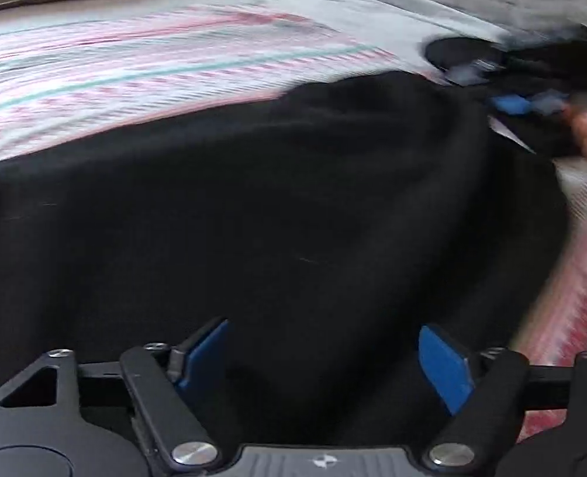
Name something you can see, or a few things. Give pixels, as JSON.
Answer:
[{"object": "black pants", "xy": [221, 225]}]

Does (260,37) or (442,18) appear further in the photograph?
(442,18)

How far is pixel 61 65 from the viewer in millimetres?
379

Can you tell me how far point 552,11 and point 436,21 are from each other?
0.310m

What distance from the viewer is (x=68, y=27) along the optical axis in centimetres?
51.3

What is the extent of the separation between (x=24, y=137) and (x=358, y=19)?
750mm

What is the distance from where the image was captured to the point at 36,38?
0.458 meters

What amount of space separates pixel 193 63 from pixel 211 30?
0.590 ft

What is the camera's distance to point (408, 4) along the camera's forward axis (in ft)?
3.387

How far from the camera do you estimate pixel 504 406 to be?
70 mm

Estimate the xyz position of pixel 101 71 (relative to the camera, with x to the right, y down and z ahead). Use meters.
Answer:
(-0.190, -0.160, 0.374)

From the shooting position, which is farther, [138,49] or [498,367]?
[138,49]

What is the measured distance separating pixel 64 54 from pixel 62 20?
0.211 meters

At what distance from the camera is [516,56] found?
324mm

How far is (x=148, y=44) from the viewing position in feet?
1.526

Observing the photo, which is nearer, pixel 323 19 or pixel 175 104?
pixel 175 104

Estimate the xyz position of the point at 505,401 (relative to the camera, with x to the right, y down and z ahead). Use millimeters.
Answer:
(40, 32, 72)

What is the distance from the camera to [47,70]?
0.364m
